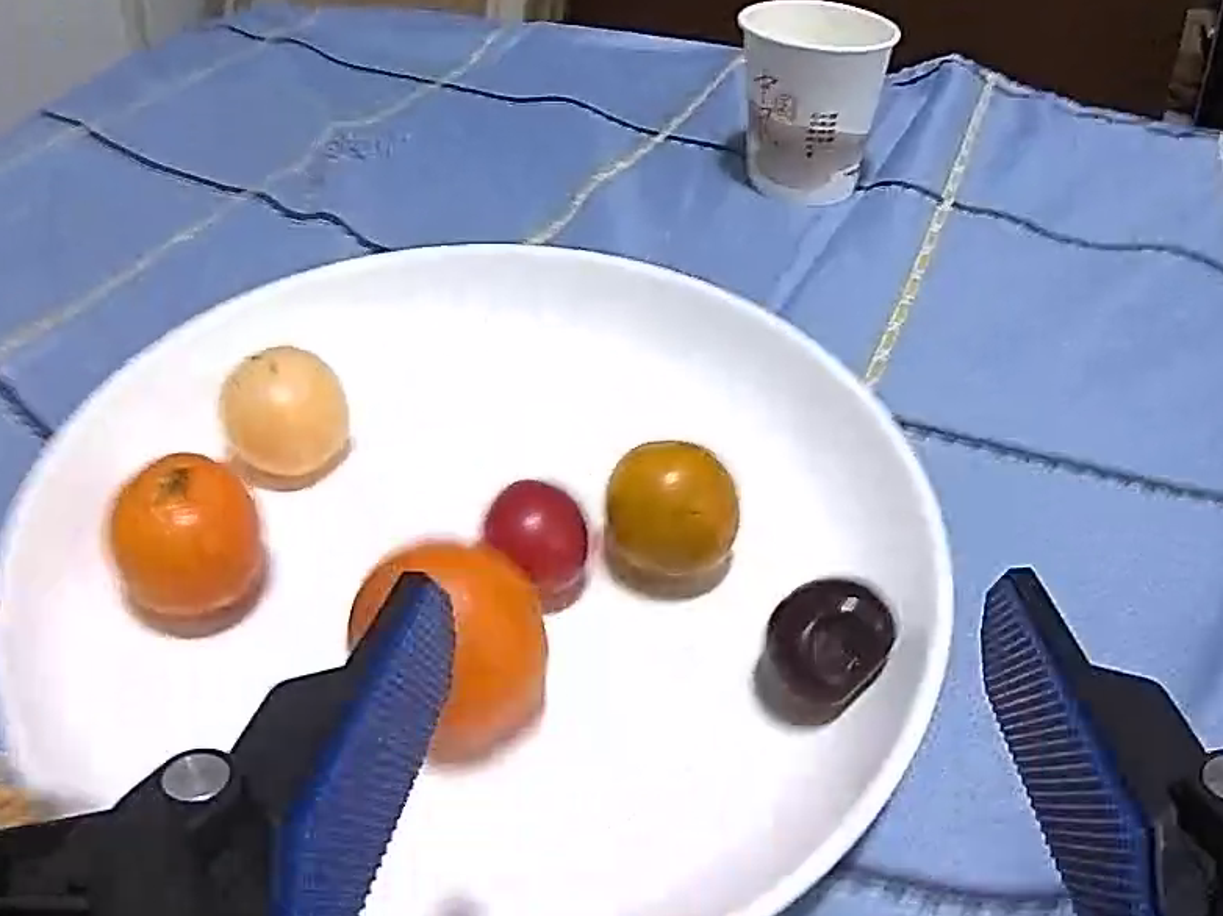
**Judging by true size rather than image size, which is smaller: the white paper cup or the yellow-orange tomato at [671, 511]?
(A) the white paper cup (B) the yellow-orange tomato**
B

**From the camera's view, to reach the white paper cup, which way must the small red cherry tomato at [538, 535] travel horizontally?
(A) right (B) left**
A

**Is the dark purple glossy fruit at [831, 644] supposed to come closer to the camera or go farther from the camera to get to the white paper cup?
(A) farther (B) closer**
A

